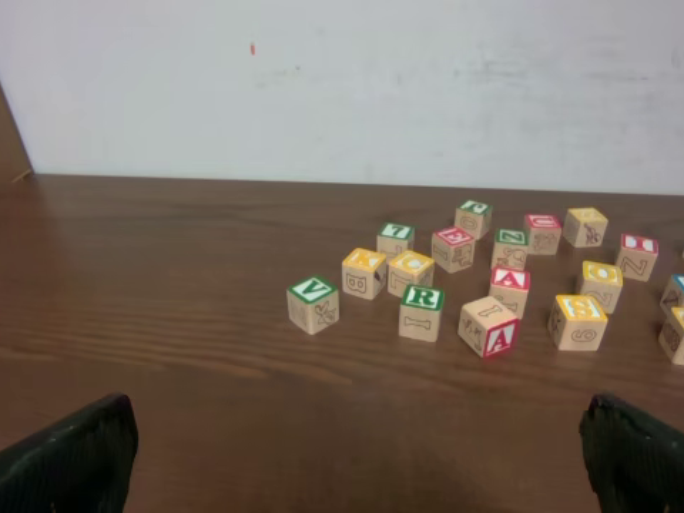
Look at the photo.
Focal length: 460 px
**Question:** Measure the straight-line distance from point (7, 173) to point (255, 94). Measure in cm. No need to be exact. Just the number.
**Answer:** 38

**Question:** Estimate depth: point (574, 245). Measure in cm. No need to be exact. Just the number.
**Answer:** 47

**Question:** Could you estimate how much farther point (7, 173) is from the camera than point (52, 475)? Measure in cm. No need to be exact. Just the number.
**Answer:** 59

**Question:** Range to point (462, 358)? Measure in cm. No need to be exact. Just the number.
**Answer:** 34

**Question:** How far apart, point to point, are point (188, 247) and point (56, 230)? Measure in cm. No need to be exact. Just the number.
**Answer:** 17

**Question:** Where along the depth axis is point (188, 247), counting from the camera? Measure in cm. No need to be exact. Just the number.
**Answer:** 49

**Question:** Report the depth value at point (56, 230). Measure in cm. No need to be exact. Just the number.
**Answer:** 54

